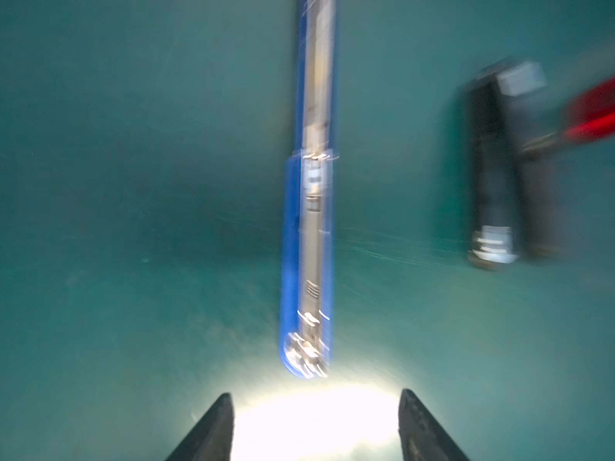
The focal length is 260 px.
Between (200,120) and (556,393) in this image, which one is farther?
(556,393)

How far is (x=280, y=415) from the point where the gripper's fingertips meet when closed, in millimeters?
118

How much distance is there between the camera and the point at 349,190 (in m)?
0.20

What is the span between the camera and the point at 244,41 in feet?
0.66

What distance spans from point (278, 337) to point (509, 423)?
0.703ft

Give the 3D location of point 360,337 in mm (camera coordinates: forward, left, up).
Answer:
(195, -42, -78)

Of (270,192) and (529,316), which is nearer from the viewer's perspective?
(270,192)

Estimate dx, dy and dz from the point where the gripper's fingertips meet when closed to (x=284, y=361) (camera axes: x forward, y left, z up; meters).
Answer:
(0.095, 0.019, -0.033)

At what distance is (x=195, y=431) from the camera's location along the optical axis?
7.1 centimetres

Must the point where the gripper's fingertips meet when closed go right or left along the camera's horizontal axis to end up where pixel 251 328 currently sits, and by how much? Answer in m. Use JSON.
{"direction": "left", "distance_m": 0.042}

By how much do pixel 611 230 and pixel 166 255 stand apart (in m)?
0.39

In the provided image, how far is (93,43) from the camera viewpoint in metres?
0.19

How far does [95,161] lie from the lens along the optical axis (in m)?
0.18

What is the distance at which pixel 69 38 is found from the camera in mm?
185

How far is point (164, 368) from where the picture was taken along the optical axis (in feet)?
0.57

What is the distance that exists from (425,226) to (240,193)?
0.15 m

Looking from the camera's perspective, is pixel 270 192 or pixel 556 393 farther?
pixel 556 393

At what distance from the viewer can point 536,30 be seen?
9.41 inches

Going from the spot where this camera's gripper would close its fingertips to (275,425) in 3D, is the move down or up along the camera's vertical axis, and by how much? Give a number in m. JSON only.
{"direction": "down", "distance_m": 0.077}

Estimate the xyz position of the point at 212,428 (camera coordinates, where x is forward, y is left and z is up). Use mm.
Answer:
(73, 27, -54)

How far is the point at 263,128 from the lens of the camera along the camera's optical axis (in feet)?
0.65

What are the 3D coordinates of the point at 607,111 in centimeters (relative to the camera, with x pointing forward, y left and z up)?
(22.2, -26.0, 9.6)

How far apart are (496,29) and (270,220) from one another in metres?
0.25

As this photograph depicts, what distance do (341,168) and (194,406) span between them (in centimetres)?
19.2

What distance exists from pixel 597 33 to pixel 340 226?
30.6 cm
